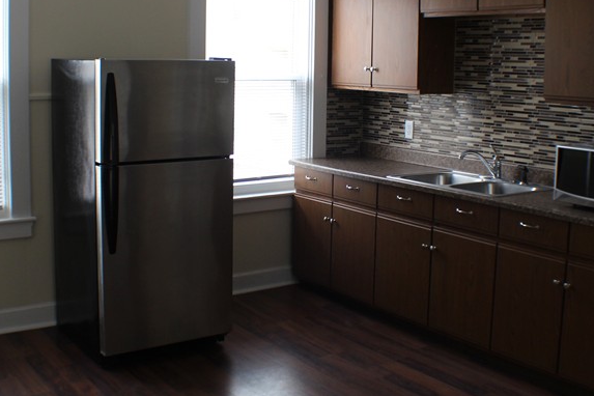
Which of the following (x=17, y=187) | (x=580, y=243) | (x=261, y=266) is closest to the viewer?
(x=580, y=243)

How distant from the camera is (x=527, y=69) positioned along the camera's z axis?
4308 millimetres

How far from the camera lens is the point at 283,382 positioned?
3.78 metres

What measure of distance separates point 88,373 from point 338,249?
1656 mm

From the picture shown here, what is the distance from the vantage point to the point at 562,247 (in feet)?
11.6

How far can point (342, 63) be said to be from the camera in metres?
5.11

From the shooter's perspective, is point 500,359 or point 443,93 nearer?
point 500,359

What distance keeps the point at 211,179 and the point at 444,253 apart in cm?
125

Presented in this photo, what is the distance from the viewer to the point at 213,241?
411 cm

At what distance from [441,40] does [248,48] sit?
1204mm

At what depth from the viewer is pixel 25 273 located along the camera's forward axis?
4.39m

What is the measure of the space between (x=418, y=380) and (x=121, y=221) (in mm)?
1604

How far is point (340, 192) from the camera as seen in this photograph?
4762mm

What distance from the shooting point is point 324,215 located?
490 centimetres

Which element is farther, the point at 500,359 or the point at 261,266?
the point at 261,266

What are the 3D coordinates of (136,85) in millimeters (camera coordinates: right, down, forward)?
(-755, -530, 3720)

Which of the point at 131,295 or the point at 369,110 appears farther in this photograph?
the point at 369,110

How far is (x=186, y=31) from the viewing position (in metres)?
4.66

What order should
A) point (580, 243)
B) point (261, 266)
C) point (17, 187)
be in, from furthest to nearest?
1. point (261, 266)
2. point (17, 187)
3. point (580, 243)

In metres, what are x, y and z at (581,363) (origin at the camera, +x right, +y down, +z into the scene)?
(1.26, 0.73, 3.54)

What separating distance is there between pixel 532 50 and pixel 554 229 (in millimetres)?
1181

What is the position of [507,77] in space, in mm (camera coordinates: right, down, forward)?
(1188, -682, 4420)

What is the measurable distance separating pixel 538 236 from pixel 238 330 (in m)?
1.75
